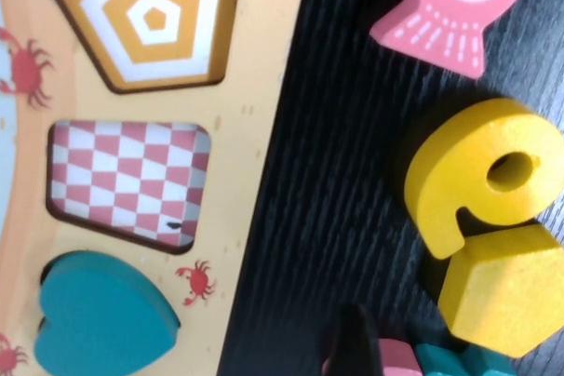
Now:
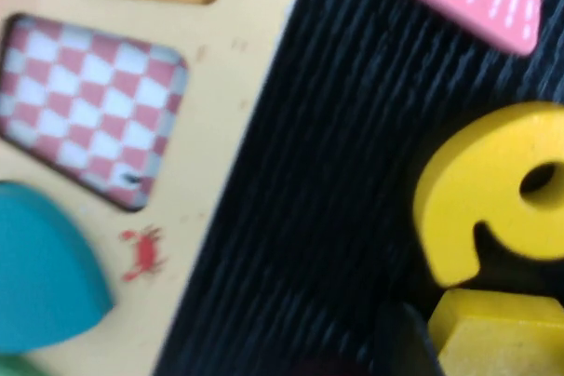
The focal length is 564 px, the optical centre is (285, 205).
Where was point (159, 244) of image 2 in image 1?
[208, 272]
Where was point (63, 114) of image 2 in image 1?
[109, 187]
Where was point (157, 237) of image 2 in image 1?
[206, 268]
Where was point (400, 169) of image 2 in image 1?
[390, 172]
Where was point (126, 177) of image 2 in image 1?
[170, 225]
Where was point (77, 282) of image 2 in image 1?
[153, 317]
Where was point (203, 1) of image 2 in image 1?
[211, 82]
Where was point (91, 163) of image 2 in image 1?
[140, 220]
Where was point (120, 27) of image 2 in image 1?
[147, 114]
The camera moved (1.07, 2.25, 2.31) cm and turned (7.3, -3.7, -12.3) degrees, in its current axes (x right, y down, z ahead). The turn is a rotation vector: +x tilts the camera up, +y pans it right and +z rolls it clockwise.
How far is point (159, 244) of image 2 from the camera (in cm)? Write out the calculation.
In image 1: (208, 272)
Lens distortion: small
With the camera's turn undone = (208, 272) rotated by (-7.3, 3.7, 12.3) degrees = (223, 331)
Shift in y = 331 - 244 = 87 px
Pixels from centre = 331 - 205 = 126 px
Depth = (focal length * move down - pixels from centre * move ahead) / shift = (564 * 2.25 - 126 * 2.31) / 87 = (1269 - 291.06) / 87 = 977.94 / 87 = 11.2 cm
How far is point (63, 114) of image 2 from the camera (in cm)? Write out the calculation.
In image 1: (109, 187)
Lens distortion: small
With the camera's turn undone = (109, 187) rotated by (-7.3, 3.7, 12.3) degrees = (148, 225)
Shift in y = 225 - 114 = 111 px
Pixels from centre = 225 - 205 = 20 px
Depth = (focal length * move down - pixels from centre * move ahead) / shift = (564 * 2.25 - 20 * 2.31) / 111 = (1269 - 46.2) / 111 = 1222.8 / 111 = 11.0 cm
